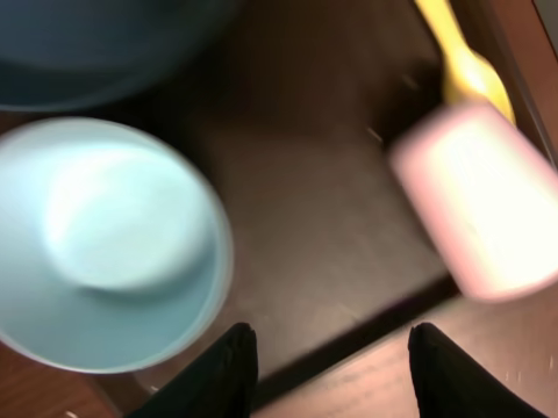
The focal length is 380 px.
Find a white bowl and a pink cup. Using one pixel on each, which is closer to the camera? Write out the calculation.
White bowl: at (88, 243), depth ≈ 20.5 cm
Pink cup: at (496, 203), depth ≈ 17.3 cm
Comparison: 17.3 < 20.5
Closer to the camera: pink cup
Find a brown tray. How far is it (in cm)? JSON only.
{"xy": [340, 232], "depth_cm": 22.7}
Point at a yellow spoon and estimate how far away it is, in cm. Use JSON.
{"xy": [460, 58], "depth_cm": 21.0}
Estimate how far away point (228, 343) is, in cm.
8.1
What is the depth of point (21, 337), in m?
0.175
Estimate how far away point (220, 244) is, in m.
0.184
